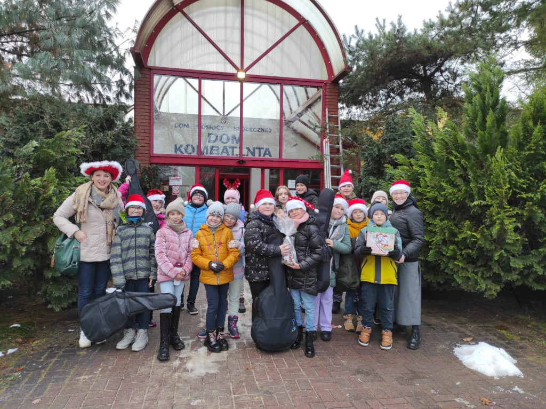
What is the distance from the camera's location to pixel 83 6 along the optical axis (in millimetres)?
7184

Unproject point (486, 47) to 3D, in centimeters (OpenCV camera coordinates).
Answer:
(504, -370, 816)

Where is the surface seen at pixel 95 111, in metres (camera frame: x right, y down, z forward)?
(-3.64, -1.90, 7.10)

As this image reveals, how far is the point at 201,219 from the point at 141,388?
2.11 metres

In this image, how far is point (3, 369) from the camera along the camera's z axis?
10.6 ft

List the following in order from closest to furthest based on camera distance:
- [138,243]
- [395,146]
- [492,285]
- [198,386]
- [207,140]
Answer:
[198,386]
[138,243]
[492,285]
[395,146]
[207,140]

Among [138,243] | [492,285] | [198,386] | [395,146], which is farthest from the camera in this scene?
[395,146]

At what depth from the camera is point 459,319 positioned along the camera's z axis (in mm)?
4848

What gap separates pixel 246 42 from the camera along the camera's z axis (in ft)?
31.2

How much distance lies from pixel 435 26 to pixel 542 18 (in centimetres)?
224

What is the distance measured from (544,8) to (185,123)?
8461 millimetres

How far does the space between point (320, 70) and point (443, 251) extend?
7104mm

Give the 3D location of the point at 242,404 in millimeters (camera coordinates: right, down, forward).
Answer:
(-243, 1585, 2744)

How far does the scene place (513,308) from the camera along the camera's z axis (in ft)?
17.3

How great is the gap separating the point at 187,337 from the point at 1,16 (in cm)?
717

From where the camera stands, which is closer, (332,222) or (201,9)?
(332,222)

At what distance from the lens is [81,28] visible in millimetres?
7000

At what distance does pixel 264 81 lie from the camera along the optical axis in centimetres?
966

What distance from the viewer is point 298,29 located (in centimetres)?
989

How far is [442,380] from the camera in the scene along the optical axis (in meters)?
3.19

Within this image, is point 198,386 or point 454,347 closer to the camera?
point 198,386

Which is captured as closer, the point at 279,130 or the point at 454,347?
the point at 454,347

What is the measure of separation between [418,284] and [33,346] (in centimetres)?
432
